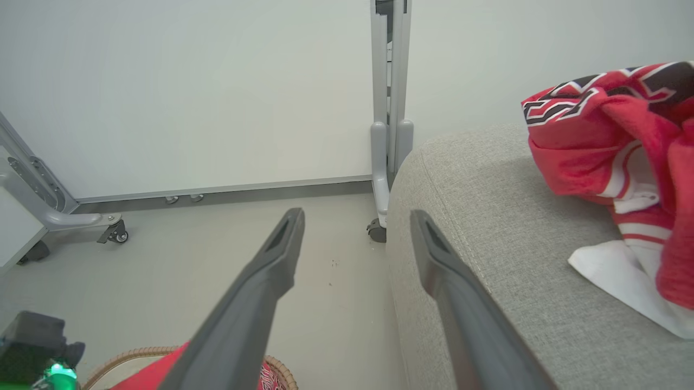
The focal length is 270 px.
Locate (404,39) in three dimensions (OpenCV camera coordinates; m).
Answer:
(0.125, -0.332, 0.566)

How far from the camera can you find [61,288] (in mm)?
636

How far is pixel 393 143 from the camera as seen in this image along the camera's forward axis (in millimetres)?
702

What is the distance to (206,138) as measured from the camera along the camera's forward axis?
691 millimetres

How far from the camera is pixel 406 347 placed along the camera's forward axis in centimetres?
32.2

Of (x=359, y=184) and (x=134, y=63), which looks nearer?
(x=134, y=63)

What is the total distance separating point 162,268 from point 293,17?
2.188 ft

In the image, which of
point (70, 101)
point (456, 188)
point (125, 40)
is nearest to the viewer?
point (456, 188)

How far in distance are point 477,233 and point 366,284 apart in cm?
38.7

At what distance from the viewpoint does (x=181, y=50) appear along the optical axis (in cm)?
56.3

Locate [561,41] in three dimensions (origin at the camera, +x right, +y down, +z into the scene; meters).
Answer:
(0.475, -0.337, 0.566)

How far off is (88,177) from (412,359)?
0.973m

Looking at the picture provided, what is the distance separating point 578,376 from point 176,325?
0.649 metres

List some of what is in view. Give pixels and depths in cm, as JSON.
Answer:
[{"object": "red clothing", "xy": [574, 102], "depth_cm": 18.3}, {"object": "seat", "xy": [487, 227], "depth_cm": 23.1}]

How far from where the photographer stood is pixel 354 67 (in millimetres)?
598

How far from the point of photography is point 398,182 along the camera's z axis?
1.300 ft

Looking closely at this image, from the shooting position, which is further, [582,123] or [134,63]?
[134,63]

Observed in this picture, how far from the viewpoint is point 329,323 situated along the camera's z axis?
20.37 inches
